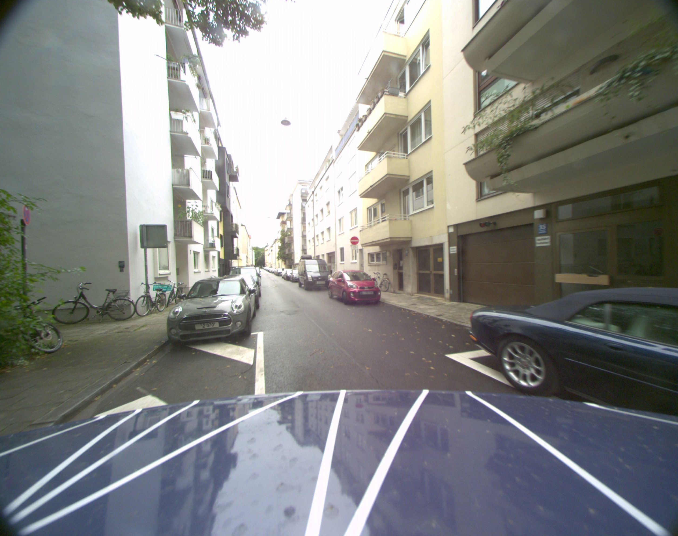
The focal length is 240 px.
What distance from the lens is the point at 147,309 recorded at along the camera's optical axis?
8.70 m

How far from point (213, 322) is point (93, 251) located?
226 inches

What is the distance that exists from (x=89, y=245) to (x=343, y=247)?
57.8ft

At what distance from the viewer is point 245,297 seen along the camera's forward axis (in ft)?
23.1

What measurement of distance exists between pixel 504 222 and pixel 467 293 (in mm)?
2718

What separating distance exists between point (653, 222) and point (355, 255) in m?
16.2

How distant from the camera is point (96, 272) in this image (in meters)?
7.68

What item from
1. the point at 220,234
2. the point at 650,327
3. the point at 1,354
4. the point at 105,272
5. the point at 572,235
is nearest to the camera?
the point at 650,327

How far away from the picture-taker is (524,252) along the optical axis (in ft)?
21.9

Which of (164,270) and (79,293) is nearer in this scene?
(79,293)

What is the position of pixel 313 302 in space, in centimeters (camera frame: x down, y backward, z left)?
(169, -1217, 125)

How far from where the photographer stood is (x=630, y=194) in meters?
4.49

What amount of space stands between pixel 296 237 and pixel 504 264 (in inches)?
2047

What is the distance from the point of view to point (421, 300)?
1085 centimetres

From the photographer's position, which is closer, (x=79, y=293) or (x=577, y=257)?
(x=577, y=257)

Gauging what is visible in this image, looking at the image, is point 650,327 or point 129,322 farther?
point 129,322

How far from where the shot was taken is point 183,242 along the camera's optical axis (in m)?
12.6

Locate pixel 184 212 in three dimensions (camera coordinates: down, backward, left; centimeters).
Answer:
(-277, -1240, 770)

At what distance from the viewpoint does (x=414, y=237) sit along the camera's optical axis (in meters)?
11.1

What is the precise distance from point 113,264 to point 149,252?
56.5 inches

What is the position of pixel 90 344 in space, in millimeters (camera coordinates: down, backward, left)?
(1778, -5824, 5776)

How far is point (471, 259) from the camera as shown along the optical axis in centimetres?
837

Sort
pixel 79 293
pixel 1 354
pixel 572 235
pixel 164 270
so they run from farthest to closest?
pixel 164 270
pixel 79 293
pixel 572 235
pixel 1 354
